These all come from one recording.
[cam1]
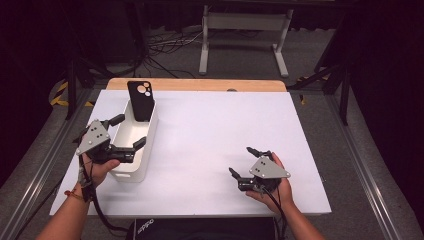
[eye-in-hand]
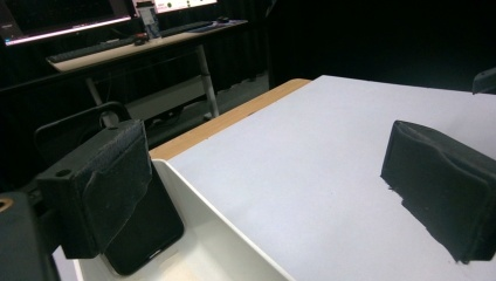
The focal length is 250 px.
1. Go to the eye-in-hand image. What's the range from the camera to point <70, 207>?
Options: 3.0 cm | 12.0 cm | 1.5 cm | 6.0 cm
6.0 cm
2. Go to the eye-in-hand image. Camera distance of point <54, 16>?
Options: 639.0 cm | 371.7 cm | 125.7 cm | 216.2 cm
125.7 cm
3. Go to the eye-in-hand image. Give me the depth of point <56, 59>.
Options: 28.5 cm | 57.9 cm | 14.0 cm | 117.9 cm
117.9 cm
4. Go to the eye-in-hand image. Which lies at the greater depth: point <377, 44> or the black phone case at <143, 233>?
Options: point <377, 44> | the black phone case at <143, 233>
point <377, 44>
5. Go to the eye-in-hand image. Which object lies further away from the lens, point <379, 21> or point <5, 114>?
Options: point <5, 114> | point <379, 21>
point <5, 114>
